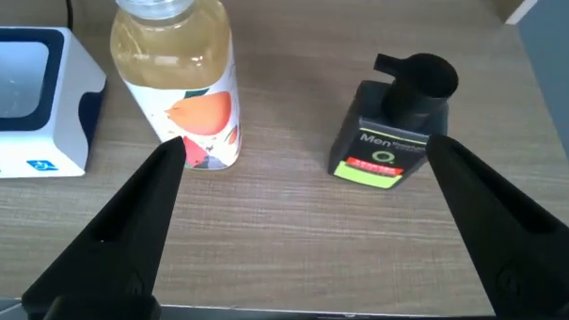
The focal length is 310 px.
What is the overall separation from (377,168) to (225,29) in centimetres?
15.7

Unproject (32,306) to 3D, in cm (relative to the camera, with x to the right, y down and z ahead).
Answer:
(-4.9, 2.9, 5.8)

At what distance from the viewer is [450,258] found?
0.263 m

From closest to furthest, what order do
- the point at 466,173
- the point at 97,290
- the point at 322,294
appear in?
the point at 97,290
the point at 466,173
the point at 322,294

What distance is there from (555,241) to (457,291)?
21.3cm

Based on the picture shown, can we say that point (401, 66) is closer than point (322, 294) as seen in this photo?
Yes

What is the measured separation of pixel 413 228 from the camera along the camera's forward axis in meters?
0.273

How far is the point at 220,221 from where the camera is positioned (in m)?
0.266

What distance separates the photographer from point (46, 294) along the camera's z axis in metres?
0.061

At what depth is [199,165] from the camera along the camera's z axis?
265 millimetres

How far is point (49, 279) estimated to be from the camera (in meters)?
0.063

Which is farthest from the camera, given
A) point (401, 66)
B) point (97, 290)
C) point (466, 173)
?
point (401, 66)

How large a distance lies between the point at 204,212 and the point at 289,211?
7.5 cm

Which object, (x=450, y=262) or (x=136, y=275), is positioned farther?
(x=450, y=262)

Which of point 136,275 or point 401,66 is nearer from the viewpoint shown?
point 136,275

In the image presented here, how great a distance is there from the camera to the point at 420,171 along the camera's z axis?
29.7cm

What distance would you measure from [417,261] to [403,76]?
166 mm

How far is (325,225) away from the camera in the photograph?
0.271 m

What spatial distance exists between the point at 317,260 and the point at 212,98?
15.8cm

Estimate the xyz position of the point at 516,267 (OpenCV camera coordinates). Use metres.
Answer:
(0.058, 0.027, 0.077)

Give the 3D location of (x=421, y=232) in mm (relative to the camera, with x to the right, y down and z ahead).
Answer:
(122, 64, 271)

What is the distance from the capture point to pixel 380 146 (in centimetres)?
21.9
